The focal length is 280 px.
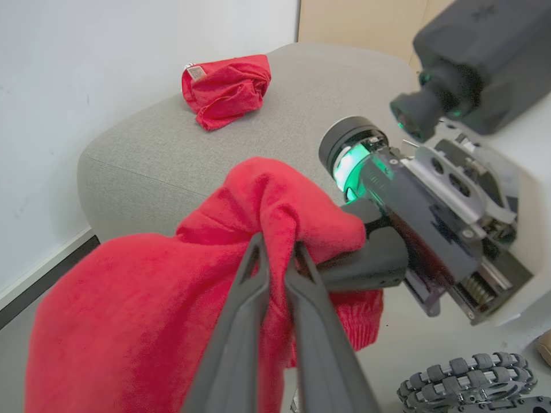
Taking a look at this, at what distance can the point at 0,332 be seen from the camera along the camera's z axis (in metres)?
0.549

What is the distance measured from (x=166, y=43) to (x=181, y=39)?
0.061 meters

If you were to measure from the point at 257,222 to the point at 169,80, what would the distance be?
0.872m

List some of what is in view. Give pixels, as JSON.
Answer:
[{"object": "clothing", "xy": [160, 304]}]

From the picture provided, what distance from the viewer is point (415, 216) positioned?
0.123 metres

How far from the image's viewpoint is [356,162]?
0.547 feet

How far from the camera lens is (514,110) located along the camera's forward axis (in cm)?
9.1

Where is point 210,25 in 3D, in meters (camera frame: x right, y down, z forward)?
(-0.209, -0.588, 0.917)

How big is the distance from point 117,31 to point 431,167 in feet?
2.531

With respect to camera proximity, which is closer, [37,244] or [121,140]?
[121,140]

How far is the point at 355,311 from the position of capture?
130 millimetres

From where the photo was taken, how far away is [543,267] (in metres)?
0.100

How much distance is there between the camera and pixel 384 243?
128 millimetres

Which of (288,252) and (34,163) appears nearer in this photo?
(288,252)

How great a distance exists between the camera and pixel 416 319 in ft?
2.051

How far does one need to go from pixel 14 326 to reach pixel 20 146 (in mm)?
388

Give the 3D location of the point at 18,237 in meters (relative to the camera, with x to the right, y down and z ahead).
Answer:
(-0.537, 0.065, 0.555)

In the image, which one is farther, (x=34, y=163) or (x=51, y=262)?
(x=51, y=262)
